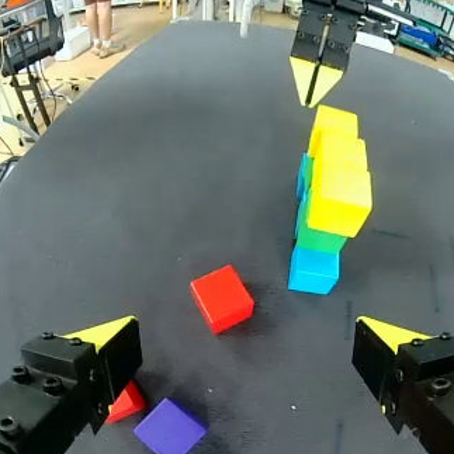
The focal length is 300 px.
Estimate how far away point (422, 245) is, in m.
0.246
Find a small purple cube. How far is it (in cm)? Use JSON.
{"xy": [169, 430], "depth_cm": 12.4}
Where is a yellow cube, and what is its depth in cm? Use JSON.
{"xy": [340, 186], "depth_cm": 15.9}
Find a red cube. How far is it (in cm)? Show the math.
Location: (225, 304)
Endpoints: (199, 310), (244, 287)
Apparent size = sqrt((244 - 199)**2 + (310 - 287)**2) = 51 px
True size ~ 3.1 cm
Depth = focal length * true size / apparent size = 300 * 3.1 / 51 = 18.2 cm
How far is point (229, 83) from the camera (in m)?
0.390
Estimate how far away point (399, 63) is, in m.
0.532
